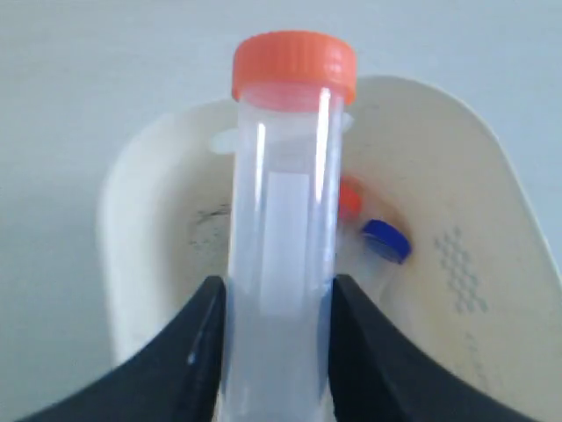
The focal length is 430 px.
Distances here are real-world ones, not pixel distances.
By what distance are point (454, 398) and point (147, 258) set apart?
18.6cm

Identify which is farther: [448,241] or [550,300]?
[448,241]

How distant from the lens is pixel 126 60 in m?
0.353

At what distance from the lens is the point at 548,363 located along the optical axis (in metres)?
0.190

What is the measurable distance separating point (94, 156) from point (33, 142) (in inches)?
1.83

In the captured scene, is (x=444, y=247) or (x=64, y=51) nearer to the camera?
(x=444, y=247)

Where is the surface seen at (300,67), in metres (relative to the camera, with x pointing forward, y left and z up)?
(0.095, -0.005, 0.028)

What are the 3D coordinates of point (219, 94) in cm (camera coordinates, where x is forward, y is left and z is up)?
(34.8, 4.9, 7.9)

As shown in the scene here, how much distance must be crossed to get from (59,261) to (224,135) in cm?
17.2

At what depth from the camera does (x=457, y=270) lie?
0.247 metres

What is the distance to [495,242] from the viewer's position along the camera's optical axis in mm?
208

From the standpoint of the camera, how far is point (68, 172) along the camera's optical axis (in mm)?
325

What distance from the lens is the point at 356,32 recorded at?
0.366 meters

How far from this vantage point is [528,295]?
0.636ft

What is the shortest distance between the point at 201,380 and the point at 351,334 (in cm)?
3.1

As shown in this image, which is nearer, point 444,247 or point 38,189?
point 444,247

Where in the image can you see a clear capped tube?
(284, 219)

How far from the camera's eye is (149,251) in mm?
227
